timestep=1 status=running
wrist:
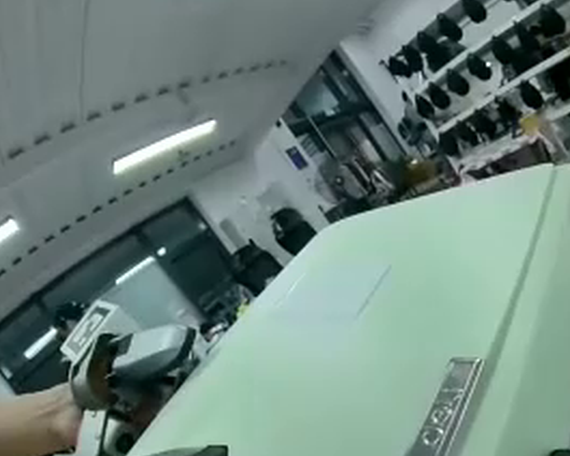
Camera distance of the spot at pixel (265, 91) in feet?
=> 14.5
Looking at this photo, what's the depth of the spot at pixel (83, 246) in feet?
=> 14.2
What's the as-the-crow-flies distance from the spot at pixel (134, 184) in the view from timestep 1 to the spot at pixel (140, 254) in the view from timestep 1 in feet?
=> 3.2
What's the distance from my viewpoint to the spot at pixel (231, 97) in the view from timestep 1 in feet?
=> 13.5
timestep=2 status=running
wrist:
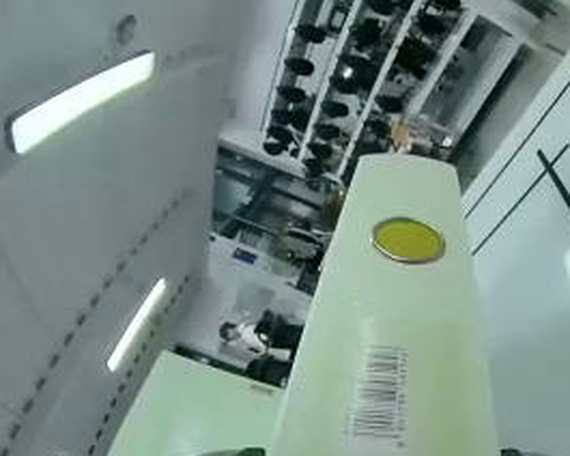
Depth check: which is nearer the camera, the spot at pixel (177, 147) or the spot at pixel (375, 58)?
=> spot at pixel (375, 58)
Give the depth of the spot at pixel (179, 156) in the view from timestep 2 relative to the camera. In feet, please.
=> 12.2
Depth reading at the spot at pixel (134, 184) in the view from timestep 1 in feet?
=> 14.7
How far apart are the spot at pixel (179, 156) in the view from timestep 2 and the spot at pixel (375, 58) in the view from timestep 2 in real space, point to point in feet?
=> 7.3
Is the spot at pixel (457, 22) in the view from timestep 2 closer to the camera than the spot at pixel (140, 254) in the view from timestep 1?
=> Yes
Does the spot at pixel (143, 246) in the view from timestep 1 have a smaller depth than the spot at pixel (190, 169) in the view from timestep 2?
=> No
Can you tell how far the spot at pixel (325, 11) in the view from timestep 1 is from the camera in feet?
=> 11.5
